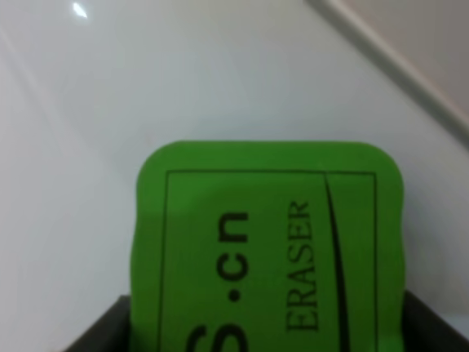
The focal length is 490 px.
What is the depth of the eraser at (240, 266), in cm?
9.2
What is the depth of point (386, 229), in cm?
9.2
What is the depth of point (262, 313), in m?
0.09
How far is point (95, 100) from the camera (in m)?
0.13
